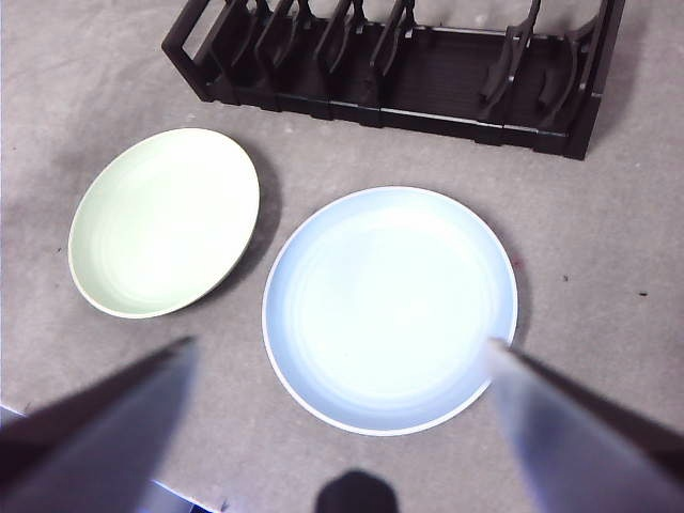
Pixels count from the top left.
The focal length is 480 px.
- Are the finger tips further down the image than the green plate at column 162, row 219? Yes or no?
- Yes.
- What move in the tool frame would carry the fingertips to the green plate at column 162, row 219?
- The fingertips will meet the green plate at column 162, row 219 after a gripper-frame move of 19.0cm to the left, 7.2cm down and 35.7cm forward.
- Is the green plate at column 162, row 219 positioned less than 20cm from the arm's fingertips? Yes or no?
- no
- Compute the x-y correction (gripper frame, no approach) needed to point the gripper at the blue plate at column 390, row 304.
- The in-plane displacement from the gripper axis to the blue plate at column 390, row 304 amounts to 3.4cm to the right and 11.0cm down.
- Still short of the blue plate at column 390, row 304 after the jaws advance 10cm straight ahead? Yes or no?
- yes
